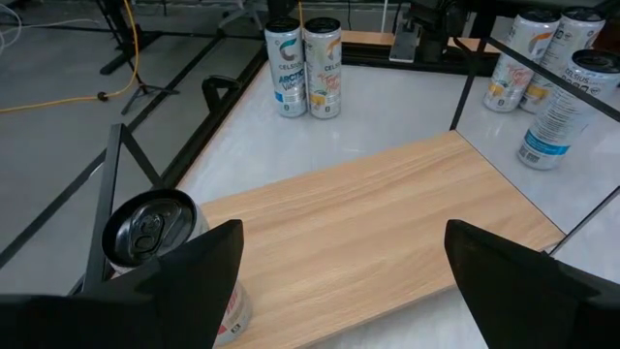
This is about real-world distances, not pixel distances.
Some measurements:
The straight-line distance between point x=35, y=128 and point x=201, y=330 is 2772 millimetres.
Subtracting the depth of point x=507, y=321 from that of point x=312, y=301 gives 229 millimetres.
Point x=487, y=330 sits 84 millimetres from the camera.
